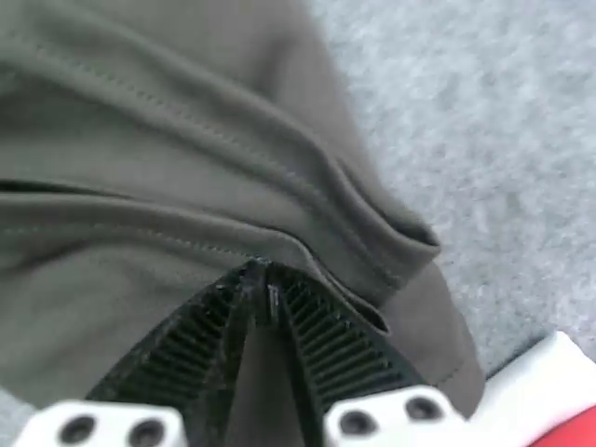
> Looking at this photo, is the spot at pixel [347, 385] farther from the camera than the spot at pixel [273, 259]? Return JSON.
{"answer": false}
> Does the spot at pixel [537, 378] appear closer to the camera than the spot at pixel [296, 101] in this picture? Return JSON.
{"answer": false}
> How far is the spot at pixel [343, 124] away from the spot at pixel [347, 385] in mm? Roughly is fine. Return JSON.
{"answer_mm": 67}
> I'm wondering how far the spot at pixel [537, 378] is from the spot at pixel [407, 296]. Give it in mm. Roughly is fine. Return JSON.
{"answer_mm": 56}
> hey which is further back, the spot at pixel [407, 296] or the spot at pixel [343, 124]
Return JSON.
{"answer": "spot at pixel [407, 296]"}
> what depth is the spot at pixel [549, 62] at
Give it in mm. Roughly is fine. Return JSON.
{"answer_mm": 122}
